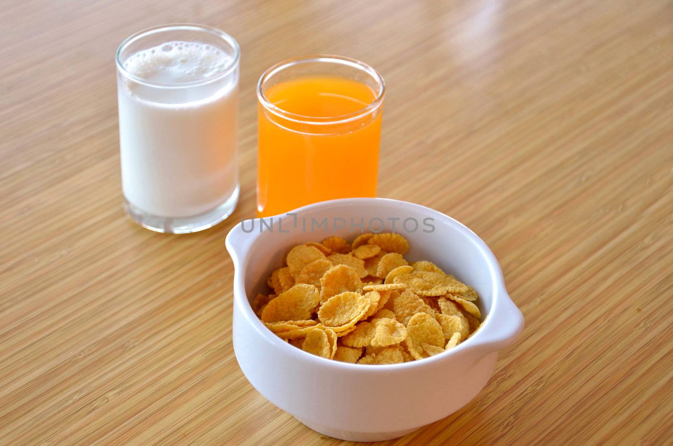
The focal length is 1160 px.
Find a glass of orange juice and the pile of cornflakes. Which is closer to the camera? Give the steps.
Glass of orange juice: at (318, 132), depth ≈ 58.6 cm
Pile of cornflakes: at (367, 301), depth ≈ 53.0 cm
Comparison: 53.0 < 58.6
Closer: pile of cornflakes
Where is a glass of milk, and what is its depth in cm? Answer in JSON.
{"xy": [179, 126], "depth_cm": 59.8}
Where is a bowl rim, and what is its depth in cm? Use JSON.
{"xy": [380, 367], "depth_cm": 48.3}
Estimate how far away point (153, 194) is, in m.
0.623
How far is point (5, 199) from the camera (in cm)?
64.2
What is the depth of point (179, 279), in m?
0.609
